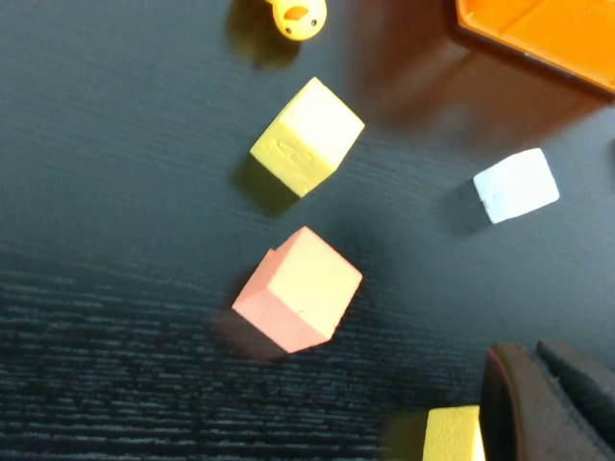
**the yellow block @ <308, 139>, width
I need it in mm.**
51

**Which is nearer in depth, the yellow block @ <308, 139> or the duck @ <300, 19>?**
yellow block

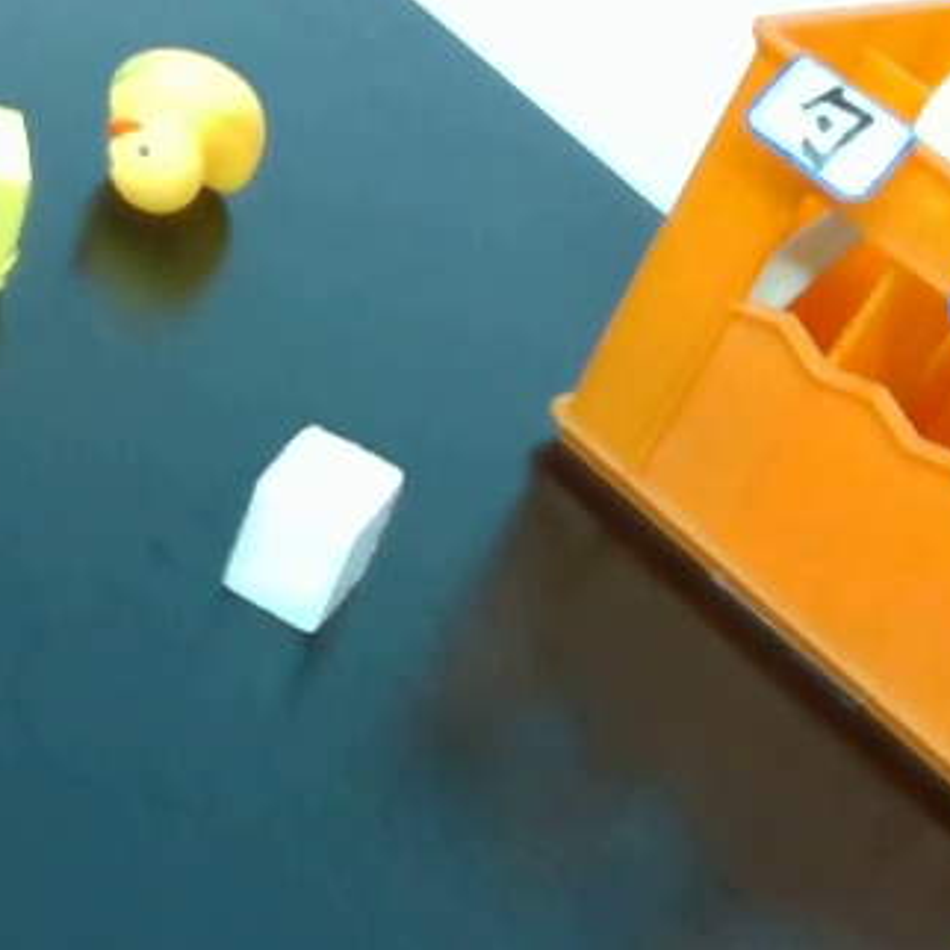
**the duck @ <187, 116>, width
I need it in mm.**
49

